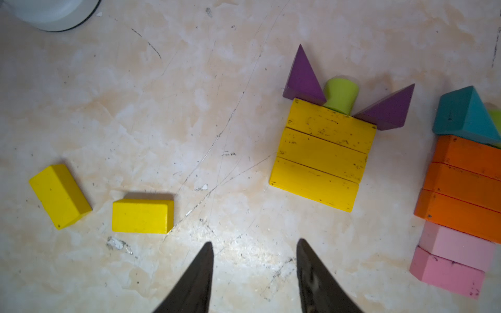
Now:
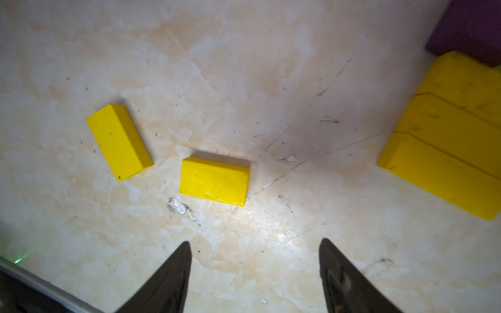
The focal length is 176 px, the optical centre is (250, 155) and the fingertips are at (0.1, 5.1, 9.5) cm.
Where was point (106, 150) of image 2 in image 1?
[47, 204]
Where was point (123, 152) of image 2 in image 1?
[62, 204]
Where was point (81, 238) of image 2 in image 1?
[25, 292]
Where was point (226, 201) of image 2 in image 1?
[153, 231]
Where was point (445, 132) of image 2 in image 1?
[303, 152]
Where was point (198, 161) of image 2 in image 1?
[125, 202]
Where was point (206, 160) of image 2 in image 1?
[134, 200]
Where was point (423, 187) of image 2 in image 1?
[299, 195]
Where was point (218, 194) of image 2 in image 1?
[144, 227]
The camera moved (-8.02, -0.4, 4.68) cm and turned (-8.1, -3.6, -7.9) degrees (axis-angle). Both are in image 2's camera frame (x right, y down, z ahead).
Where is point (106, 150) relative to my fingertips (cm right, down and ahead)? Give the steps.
Match in image 1: (47, 204)
Lens distortion: small
Corrected for the turn = (47, 204) rotated by (8.1, 3.6, 7.9) degrees = (71, 151)
Parallax in x = 71 - 106 = -35 px
Pixels from centre = 71 - 250 = -179 px
Depth = (focal length * move right - pixels from centre * move ahead) / parallax = (176 * (-8.02) - (-179) * 4.68) / (-35) = (-1411.52 - (-837.72)) / (-35) = -573.8 / (-35) = 16.4 cm
Right of the camera = (x - centre x) * depth / focal length = (106 - 250) * 16.4 / 176 = -13.4 cm
Down from the camera = (y - centre y) * depth / focal length = (150 - 155) * 16.4 / 176 = -0.5 cm
From the fingertips = (right, down, depth) - fingertips = (-13.4, -0.5, 16.4) - (0.1, 5.1, 9.5) = (-13.5, -5.6, 6.9) cm
Would closing now pinch that exact spot? no
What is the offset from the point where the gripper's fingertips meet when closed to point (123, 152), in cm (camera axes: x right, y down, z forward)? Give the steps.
Match in image 1: (62, 204)
Lens distortion: small
Corrected for the turn = (62, 204) rotated by (8.1, 3.6, 7.9) degrees = (84, 153)
Parallax in x = 84 - 123 = -39 px
Pixels from centre = 84 - 250 = -166 px
Depth = (focal length * move right - pixels from centre * move ahead) / parallax = (176 * (-8.02) - (-166) * 4.68) / (-39) = (-1411.52 - (-776.88)) / (-39) = -634.64 / (-39) = 16.3 cm
Right of the camera = (x - centre x) * depth / focal length = (123 - 250) * 16.3 / 176 = -11.8 cm
Down from the camera = (y - centre y) * depth / focal length = (152 - 155) * 16.3 / 176 = -0.3 cm
From the fingertips = (right, down, depth) - fingertips = (-11.8, -0.3, 16.3) - (0.1, 5.1, 9.5) = (-11.9, -5.4, 6.8) cm
Would closing now pinch that exact spot? no
